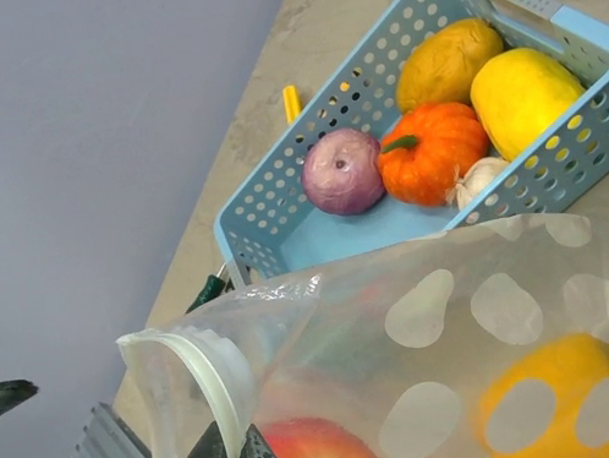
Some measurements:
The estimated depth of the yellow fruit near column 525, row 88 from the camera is 34.0 centimeters.
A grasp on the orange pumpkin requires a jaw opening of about 8.3 centimeters.
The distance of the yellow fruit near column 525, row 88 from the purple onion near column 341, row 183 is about 15.7 centimeters.
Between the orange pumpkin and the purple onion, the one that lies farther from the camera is the purple onion.
